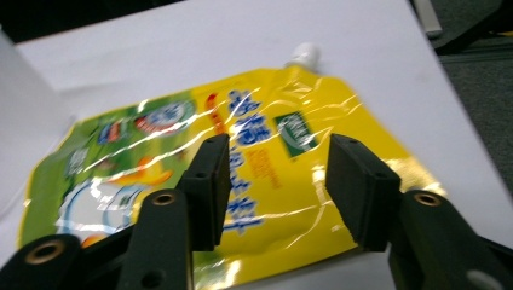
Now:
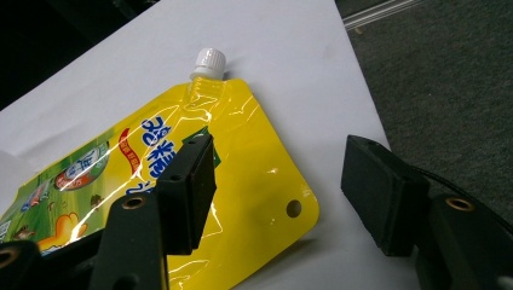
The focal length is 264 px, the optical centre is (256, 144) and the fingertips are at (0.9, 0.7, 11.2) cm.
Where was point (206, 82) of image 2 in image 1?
[302, 73]
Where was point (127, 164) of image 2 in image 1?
[211, 127]
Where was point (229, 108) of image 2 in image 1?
[326, 100]
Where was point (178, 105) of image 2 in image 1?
[268, 86]
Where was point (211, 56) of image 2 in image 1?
[311, 51]
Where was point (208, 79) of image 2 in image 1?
[305, 70]
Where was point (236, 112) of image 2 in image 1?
[335, 106]
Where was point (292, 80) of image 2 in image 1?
[384, 91]
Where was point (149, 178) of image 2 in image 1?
[236, 143]
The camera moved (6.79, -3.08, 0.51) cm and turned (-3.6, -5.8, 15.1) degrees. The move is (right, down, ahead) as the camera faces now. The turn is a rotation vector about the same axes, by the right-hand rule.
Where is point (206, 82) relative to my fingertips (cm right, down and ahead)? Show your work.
In image 1: (302, 73)
Lens distortion: small
With the camera's turn undone = (302, 73) rotated by (3.6, 5.8, -15.1) degrees = (308, 40)
Parallax in x = 308 - 206 = 102 px
Pixels from centre = 308 - 256 = 52 px
Depth = (focal length * move right - pixels from centre * move ahead) / parallax = (264 * 6.79 - 52 * 0.51) / 102 = (1792.56 - 26.52) / 102 = 1766.04 / 102 = 17.3 cm
Right of the camera = (x - centre x) * depth / focal length = (206 - 256) * 17.3 / 264 = -3.3 cm
Down from the camera = (y - centre y) * depth / focal length = (82 - 144) * 17.3 / 264 = -4.1 cm
From the fingertips = (right, down, depth) - fingertips = (-3.3, -4.1, 17.3) - (0.9, 0.7, 11.2) = (-4.2, -4.8, 6.1) cm
Is that point where the fingertips would close? no
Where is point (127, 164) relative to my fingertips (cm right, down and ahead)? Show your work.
In image 1: (211, 127)
Lens distortion: small
With the camera's turn undone = (211, 127) rotated by (3.6, 5.8, -15.1) degrees = (233, 120)
Parallax in x = 233 - 127 = 106 px
Pixels from centre = 233 - 256 = -23 px
Depth = (focal length * move right - pixels from centre * move ahead) / parallax = (264 * 6.79 - (-23) * 0.51) / 106 = (1792.56 - (-11.73)) / 106 = 1804.29 / 106 = 17.0 cm
Right of the camera = (x - centre x) * depth / focal length = (127 - 256) * 17.0 / 264 = -8.3 cm
Down from the camera = (y - centre y) * depth / focal length = (164 - 144) * 17.0 / 264 = 1.3 cm
From the fingertips = (right, down, depth) - fingertips = (-8.3, 1.3, 17.0) - (0.9, 0.7, 11.2) = (-9.2, 0.6, 5.8) cm
Is that point where the fingertips would close? no
